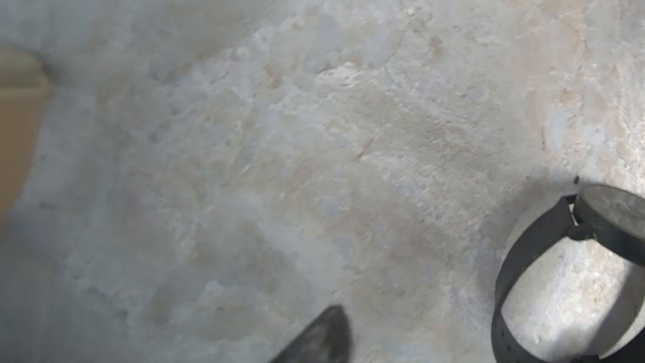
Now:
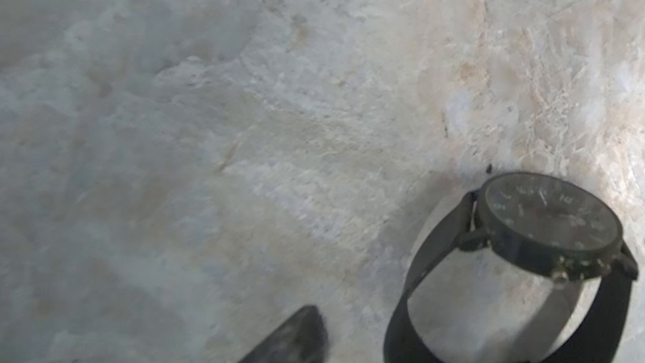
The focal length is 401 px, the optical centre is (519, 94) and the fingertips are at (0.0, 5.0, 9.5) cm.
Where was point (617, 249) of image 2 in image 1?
out of view
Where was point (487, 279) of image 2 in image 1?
[566, 277]
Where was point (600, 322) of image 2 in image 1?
out of view
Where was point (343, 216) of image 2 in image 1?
[452, 207]
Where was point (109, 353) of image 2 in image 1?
[247, 305]
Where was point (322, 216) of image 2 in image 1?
[435, 205]
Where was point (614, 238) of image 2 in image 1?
out of view
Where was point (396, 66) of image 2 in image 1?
[509, 85]
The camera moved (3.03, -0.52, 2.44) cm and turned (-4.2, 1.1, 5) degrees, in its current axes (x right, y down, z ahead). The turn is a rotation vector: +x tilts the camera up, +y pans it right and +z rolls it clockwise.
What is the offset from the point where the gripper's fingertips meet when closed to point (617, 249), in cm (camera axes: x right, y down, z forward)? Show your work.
Same point in image 1: out of view, so can't triangulate
Depth by eye ~ 10.8 cm
Right of the camera ~ 2.7 cm
Down from the camera ~ 3.9 cm
From the fingertips = (right, down, depth) - fingertips = (2.7, 3.9, 10.8) - (0.0, 5.0, 9.5) = (2.7, -1.1, 1.3) cm
Between the fingers? no
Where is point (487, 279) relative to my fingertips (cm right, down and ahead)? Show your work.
Same point in image 1: (566, 277)
Lens distortion: small
Corrected for the turn = (566, 277) rotated by (4.2, -1.1, -5) degrees = (571, 238)
Parallax in x = 571 - 487 = 84 px
Pixels from centre = 571 - 519 = 52 px
Depth = (focal length * move right - pixels from centre * move ahead) / parallax = (401 * 3.03 - 52 * 2.44) / 84 = (1215.03 - 126.88) / 84 = 1088.15 / 84 = 13.0 cm
Right of the camera ~ -1.0 cm
Down from the camera ~ 5.6 cm
From the fingertips = (right, down, depth) - fingertips = (-1.0, 5.6, 13.0) - (0.0, 5.0, 9.5) = (-1.0, 0.6, 3.5) cm
Between the fingers? no
